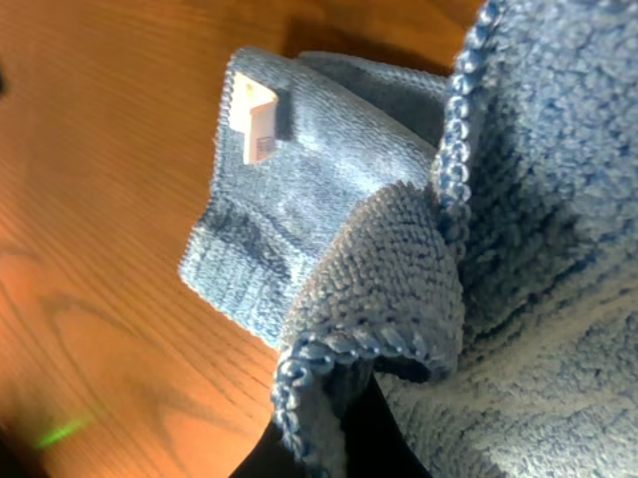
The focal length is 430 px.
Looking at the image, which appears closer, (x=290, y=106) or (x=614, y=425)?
(x=614, y=425)

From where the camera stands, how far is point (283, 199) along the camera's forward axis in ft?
0.546

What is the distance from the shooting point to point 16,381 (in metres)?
0.354

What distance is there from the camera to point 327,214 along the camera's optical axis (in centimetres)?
15.7

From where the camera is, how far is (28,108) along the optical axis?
0.279 metres

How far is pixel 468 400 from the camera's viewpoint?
0.122 meters

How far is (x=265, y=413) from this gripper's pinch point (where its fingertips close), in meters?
0.127

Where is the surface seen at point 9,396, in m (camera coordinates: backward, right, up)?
(-0.367, -0.260, -0.133)

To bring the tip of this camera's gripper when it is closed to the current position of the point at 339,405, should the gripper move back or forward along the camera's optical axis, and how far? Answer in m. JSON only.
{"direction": "back", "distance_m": 0.024}

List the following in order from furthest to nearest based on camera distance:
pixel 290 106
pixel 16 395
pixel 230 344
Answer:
pixel 16 395, pixel 230 344, pixel 290 106

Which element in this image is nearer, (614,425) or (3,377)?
(614,425)

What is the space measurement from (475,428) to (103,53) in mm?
247

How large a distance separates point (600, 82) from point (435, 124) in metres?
0.051

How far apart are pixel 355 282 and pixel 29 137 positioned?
29.4 cm

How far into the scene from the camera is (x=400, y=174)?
0.441 ft

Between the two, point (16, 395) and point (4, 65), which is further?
point (16, 395)

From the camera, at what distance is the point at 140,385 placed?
262mm

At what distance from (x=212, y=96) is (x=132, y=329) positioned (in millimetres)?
147

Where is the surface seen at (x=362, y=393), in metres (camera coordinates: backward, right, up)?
(-0.077, 0.008, -0.028)

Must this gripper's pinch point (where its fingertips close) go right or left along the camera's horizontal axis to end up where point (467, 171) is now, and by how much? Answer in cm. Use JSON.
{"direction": "right", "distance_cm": 3.5}

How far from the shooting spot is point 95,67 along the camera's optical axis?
0.236 m

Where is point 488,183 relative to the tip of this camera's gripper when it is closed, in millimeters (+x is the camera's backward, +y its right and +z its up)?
(-18, 43, 49)

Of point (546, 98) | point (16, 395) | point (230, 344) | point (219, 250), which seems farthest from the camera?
point (16, 395)

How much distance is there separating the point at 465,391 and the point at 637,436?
49mm

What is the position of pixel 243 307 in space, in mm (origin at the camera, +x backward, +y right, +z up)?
(-182, -31, -29)

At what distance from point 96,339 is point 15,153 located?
0.459 ft

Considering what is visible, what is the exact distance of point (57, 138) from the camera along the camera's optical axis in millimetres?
266
